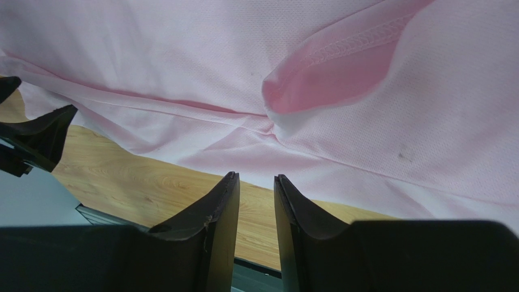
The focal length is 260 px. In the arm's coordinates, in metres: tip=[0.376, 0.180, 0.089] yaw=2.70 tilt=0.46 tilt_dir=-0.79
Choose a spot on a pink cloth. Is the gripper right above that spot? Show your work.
Pink cloth: pixel (375, 116)
Spot straight below the gripper: (295, 112)
Offset right in the picture ≈ 0.054 m
Offset up in the picture ≈ 0.011 m
Picture right, in the arm's axes = (cos(yaw), sin(yaw)) = (cos(2.70), sin(2.70)) = (-0.904, 0.427)
Picture up, in the arm's axes = (-sin(yaw), cos(yaw)) = (-0.427, -0.904)
Move = offset right × picture right + offset up × picture up = 0.054 × (-0.904, 0.427) + 0.011 × (-0.427, -0.904) = (-0.054, 0.013) m
Target = tip + move = (0.376, 0.180) + (-0.054, 0.013) = (0.322, 0.193) m
Length of the move = √((-0.054)² + 0.013²) = 0.056 m
Lined up (within 0.02 m)? 0.056 ≥ 0.02, so no
